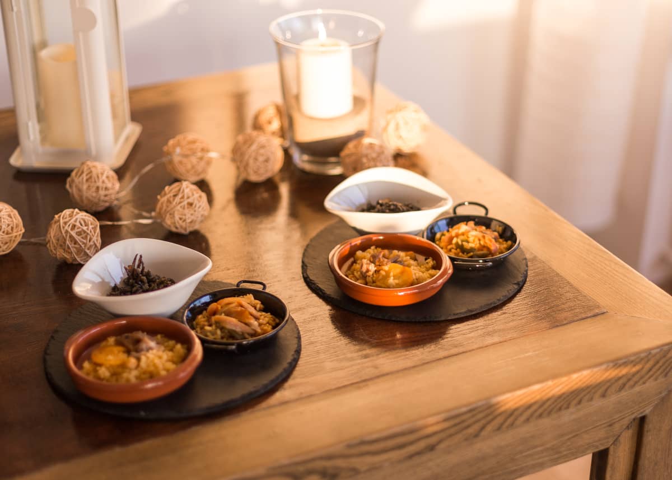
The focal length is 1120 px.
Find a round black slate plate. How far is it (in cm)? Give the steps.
Pixel: (205, 382)
Edges: (44, 368), (292, 369)
Apparent size = sqrt((292 - 44)^2 + (369 - 368)^2) = 248 px
Actual size ≈ 22.7 cm
Distance = focal length * actual size / apparent size = 1120 * 22.7 / 248 = 102.5 cm
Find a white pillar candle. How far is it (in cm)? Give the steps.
Pixel: (60, 97)
Edges: (55, 44), (66, 148)
Apparent size = sqrt((66 - 55)^2 + (148 - 44)^2) = 105 px
Actual size ≈ 12.8 cm
Distance = focal length * actual size / apparent size = 1120 * 12.8 / 105 = 136.5 cm
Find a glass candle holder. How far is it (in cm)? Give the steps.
Pixel: (326, 82)
Edges: (320, 173), (330, 10)
Apparent size = sqrt((330 - 320)^2 + (173 - 10)^2) = 163 px
Actual size ≈ 20.5 cm
Distance = focal length * actual size / apparent size = 1120 * 20.5 / 163 = 140.9 cm
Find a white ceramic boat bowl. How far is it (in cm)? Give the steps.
Pixel: (155, 262)
Edges: (73, 283), (209, 268)
Apparent size = sqrt((209 - 73)^2 + (283 - 268)^2) = 137 px
Actual size ≈ 13.5 cm
Distance = focal length * actual size / apparent size = 1120 * 13.5 / 137 = 110.4 cm
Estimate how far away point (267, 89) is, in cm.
170.3
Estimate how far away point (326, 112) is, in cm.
139.7
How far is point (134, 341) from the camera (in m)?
1.02
